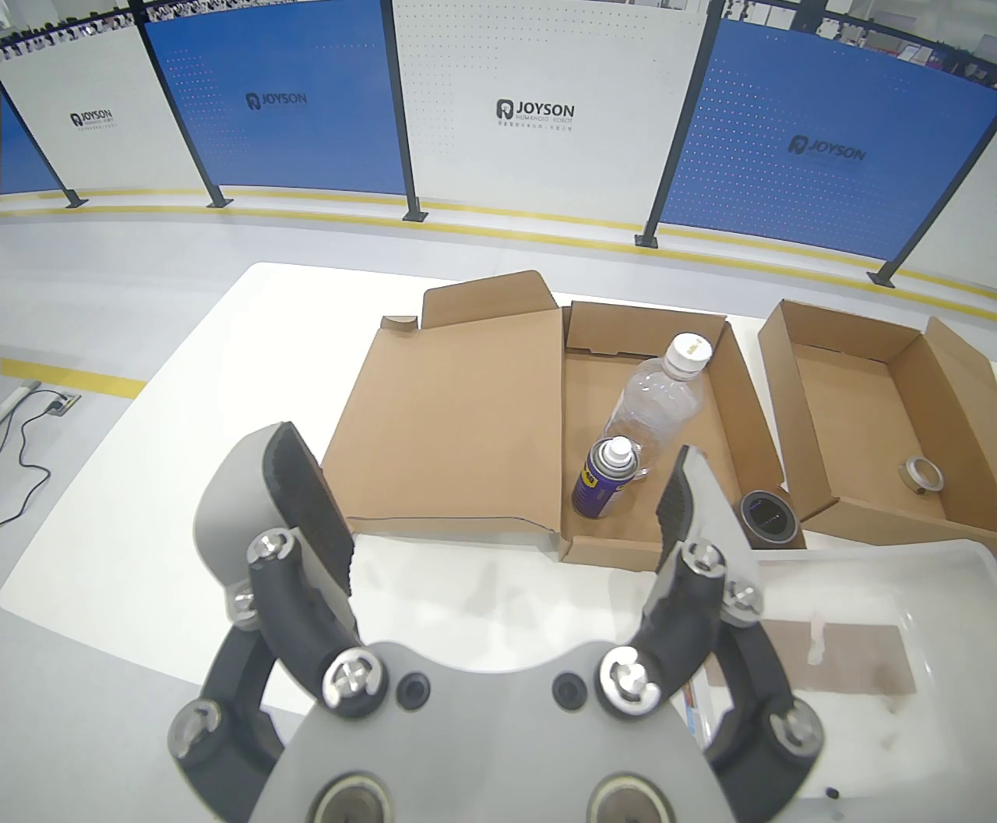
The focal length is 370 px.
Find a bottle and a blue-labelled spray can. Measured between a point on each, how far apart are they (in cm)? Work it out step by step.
Bottle: at (663, 395), depth ≈ 31.4 cm
Blue-labelled spray can: at (611, 464), depth ≈ 31.9 cm
Offset in the image plane ≈ 7.3 cm
Depth offset = 31.9 - 31.4 = 0.5 cm
Total distance = √(offset in the image plane² + depth offset²) = √(7.3² + 0.5²) = 7.3 cm
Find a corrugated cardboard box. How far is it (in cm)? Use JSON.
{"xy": [867, 395], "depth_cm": 49.5}
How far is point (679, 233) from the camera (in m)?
2.230
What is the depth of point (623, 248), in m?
2.216
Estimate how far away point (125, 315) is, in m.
1.852
